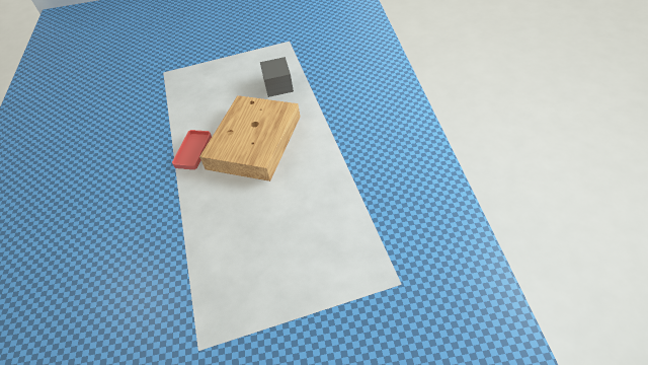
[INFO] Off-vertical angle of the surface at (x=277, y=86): 0°
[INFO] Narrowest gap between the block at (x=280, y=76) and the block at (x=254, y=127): 1.6in
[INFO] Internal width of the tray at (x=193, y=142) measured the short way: 1.5in
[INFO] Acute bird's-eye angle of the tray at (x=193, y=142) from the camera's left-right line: 79°
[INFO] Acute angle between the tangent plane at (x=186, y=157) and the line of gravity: 90°
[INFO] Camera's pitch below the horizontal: 50°
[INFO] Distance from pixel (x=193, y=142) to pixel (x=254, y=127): 4.5in
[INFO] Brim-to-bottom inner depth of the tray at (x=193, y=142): 0.3in
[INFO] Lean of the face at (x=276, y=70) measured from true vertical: 90°
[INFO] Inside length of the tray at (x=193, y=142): 3.1in
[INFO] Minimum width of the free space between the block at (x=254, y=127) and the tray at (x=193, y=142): 0.6in
